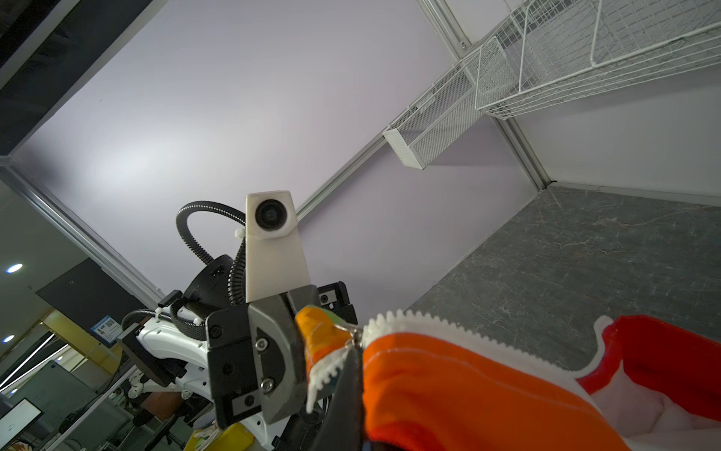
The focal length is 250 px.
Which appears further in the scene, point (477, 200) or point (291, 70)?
point (477, 200)

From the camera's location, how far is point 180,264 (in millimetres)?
675

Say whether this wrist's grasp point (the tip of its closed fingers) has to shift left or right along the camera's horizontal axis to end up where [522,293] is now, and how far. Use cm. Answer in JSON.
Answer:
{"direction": "right", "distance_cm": 30.8}

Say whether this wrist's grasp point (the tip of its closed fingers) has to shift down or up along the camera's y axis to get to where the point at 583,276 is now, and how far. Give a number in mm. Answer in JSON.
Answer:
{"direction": "down", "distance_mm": 45}

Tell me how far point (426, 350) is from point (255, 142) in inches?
26.56

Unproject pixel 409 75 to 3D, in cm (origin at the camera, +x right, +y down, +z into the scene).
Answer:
(11.7, -34.3, 65.4)

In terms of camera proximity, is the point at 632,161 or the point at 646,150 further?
the point at 632,161

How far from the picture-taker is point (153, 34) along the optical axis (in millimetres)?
584

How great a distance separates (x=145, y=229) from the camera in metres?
0.652

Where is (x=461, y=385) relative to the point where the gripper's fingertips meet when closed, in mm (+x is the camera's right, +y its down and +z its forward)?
(28, -7, -24)

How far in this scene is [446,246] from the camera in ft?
2.465

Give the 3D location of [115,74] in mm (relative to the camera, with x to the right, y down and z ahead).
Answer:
(-584, -312, 590)

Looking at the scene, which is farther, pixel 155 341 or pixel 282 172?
pixel 282 172

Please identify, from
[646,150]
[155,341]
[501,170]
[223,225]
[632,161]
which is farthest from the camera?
[501,170]

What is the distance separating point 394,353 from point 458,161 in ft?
2.329

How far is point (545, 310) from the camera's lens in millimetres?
435

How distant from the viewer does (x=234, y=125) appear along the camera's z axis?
0.632m

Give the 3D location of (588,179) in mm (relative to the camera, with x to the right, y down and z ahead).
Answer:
(534, -84, 603)

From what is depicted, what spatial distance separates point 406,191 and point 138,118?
68.8 cm

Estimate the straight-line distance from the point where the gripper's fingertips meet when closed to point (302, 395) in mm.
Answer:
58

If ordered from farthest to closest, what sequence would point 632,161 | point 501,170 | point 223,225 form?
point 501,170 > point 223,225 > point 632,161

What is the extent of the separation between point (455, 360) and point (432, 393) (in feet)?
0.043

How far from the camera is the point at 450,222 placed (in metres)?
0.740

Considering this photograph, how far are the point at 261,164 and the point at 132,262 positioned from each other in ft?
1.373

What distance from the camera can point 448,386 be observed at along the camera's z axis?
70 mm

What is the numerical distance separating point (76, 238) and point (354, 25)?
0.847 m

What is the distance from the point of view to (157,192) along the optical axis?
2.102ft
